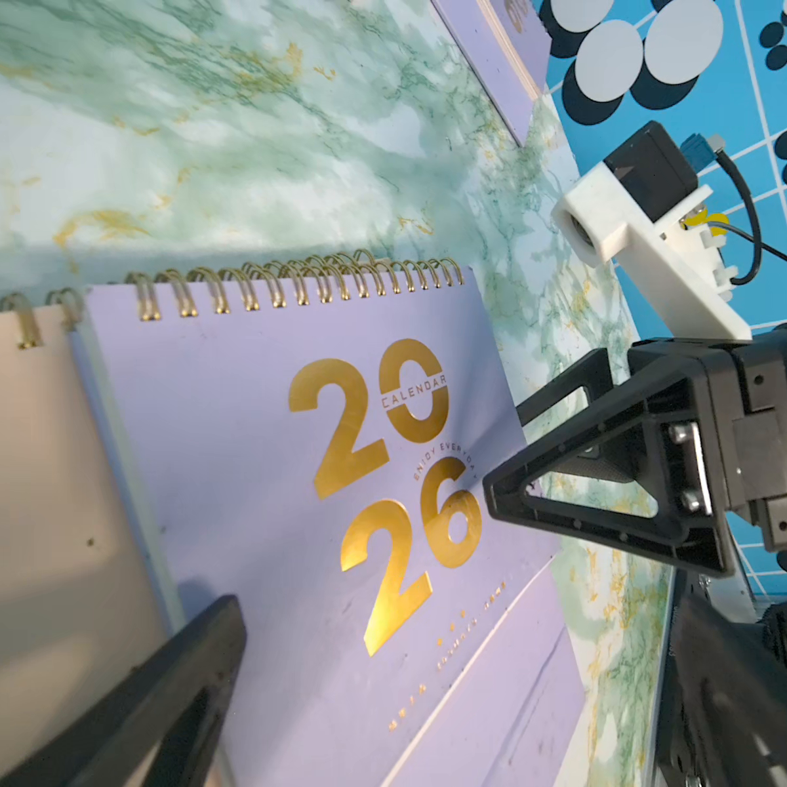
Q: is the gripper right of the calendar itself at (300,395)
Answer yes or no.
A: yes
Q: Checking: how far is the calendar itself at (300,395) from my camera right now? [millimeters] Reply in plain English.
A: 131 millimeters or so.
